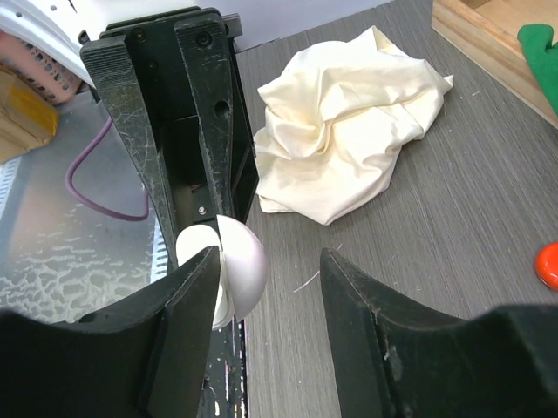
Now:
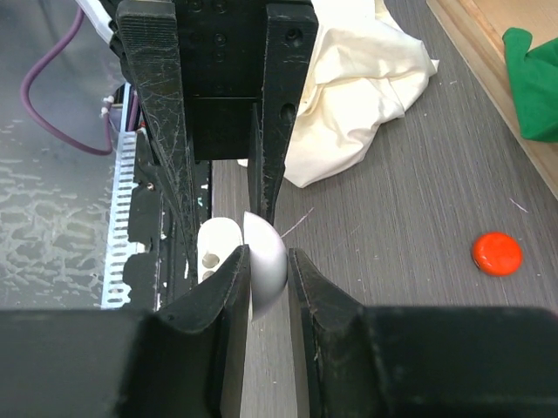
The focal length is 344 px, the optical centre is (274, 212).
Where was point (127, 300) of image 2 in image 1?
hidden
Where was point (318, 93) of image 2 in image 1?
[328, 130]
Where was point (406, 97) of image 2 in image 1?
[424, 117]
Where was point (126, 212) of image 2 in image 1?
[164, 271]
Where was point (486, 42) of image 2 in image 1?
[499, 45]
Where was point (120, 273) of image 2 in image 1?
hidden
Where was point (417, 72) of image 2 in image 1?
[428, 90]
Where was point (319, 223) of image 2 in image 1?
[350, 259]
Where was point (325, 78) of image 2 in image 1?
[331, 114]
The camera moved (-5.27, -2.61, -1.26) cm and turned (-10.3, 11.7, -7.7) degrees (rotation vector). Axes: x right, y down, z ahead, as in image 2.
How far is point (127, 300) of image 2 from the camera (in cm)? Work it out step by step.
In image 1: hidden, so can't triangulate
Depth: about 40.0 cm
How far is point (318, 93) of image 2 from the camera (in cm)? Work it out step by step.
In image 1: (328, 130)
Lens distortion: small
Corrected for the turn = (328, 130) rotated by (10.3, -11.7, 7.7) degrees = (274, 66)
Shift in x = 274 - 318 = -44 px
Pixels from centre = 274 - 274 = 0 px
Depth = (focal length * move right - pixels from centre * move ahead) / shift = (344 * (-5.27) - 0 * (-1.26)) / (-44) = (-1812.88 - 0) / (-44) = -1812.88 / (-44) = 41.2 cm
